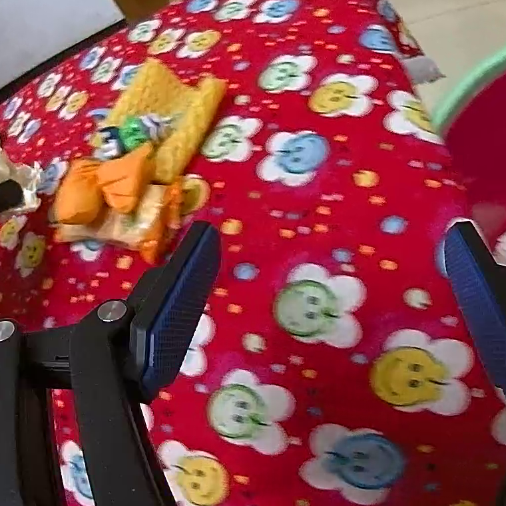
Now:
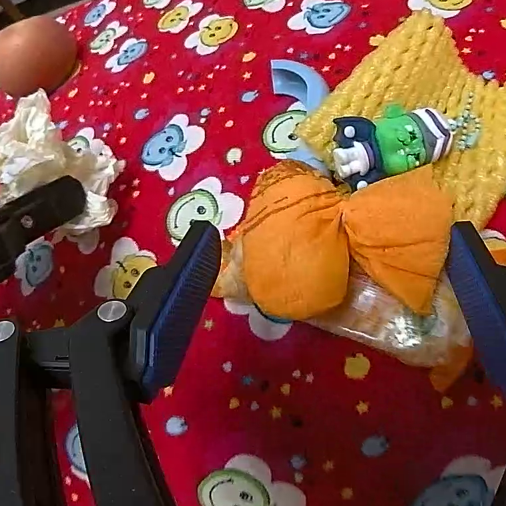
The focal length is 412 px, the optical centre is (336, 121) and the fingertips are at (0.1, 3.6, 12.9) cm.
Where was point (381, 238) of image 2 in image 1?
[105, 179]
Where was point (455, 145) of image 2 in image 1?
[168, 131]
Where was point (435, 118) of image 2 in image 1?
[150, 118]
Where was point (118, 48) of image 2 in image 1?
[25, 129]
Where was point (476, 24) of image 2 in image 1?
[213, 54]
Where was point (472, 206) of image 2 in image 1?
[167, 160]
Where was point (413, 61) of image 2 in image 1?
[143, 89]
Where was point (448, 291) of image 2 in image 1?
[145, 203]
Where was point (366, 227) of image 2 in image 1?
[102, 176]
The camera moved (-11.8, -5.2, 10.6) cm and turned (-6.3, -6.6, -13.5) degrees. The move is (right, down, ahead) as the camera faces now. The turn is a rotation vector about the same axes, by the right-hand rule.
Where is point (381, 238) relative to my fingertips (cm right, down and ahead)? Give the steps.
Match in image 1: (105, 179)
Lens distortion: too large to triangulate
Depth by eye ≈ 11.2 cm
Right of the camera = (x − centre x) × depth ÷ focal length = (381 − 336) × 11.2 ÷ 412 = 1.2 cm
Down from the camera = (y − centre y) × depth ÷ focal length = (238 − 121) × 11.2 ÷ 412 = 3.2 cm
Offset = (right, down, depth) − fingertips = (1.2, 3.2, 11.2) − (0.1, 3.6, 12.9) = (1.1, -0.4, -1.7) cm
Between the fingers? yes
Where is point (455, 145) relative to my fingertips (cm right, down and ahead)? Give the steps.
Match in image 1: (168, 131)
Lens distortion: too large to triangulate
Depth by eye ≈ 14.7 cm
Right of the camera ≈ 4.4 cm
Down from the camera ≈ 0.9 cm
Offset = (right, down, depth) − fingertips = (4.4, 0.9, 14.7) − (0.1, 3.6, 12.9) = (4.3, -2.7, 1.8) cm
Between the fingers? no
